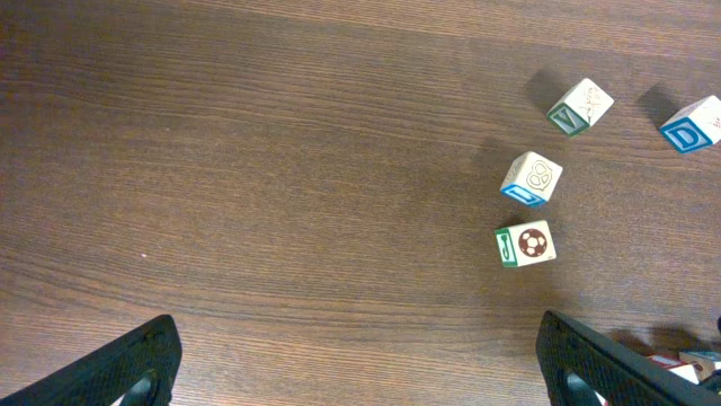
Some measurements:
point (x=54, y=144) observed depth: 312 millimeters
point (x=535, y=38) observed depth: 337 millimeters
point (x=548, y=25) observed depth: 339 millimeters
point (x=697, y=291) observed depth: 300 millimeters
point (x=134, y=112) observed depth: 318 millimeters
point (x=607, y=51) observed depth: 336 millimeters
